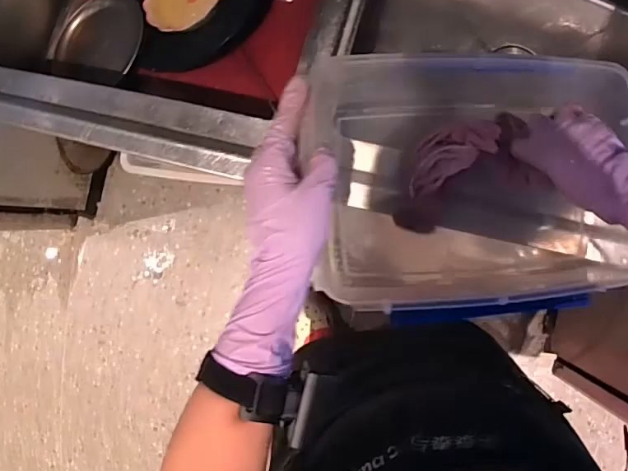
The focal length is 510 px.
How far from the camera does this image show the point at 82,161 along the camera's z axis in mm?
1121

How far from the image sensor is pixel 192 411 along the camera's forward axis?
0.348 m

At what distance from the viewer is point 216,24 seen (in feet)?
2.318

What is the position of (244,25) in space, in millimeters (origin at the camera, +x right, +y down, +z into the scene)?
(-115, -310, 715)

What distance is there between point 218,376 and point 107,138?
30.4 centimetres

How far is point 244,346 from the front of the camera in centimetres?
35.1

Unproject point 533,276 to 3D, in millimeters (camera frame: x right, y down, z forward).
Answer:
(418, 85, 911)

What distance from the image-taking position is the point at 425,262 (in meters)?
1.072

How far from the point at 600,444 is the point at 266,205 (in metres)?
1.342

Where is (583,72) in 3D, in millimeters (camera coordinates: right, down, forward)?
(247, -152, 406)

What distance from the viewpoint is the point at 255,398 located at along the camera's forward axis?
344 mm

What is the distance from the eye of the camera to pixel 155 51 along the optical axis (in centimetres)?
73.9

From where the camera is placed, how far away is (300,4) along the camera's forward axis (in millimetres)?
724

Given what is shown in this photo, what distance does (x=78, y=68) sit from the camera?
749 mm
